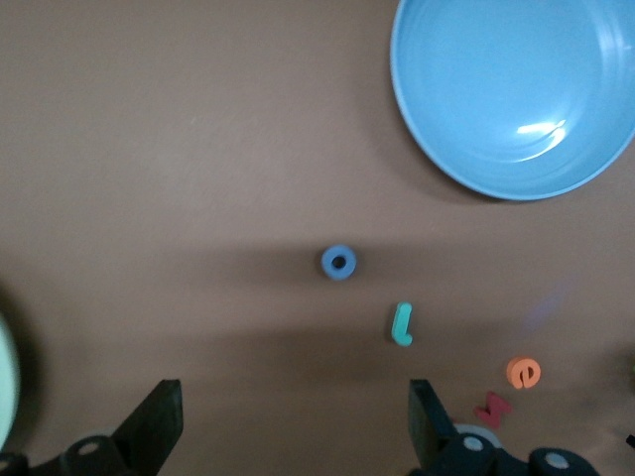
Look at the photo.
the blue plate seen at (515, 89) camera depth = 29.2cm.
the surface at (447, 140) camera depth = 28.6cm.
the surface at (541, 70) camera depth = 29.2cm.
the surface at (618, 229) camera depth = 31.7cm.
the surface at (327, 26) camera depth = 27.8cm.
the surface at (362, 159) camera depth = 29.0cm.
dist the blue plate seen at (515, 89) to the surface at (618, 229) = 14.7cm.
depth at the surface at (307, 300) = 29.7cm.
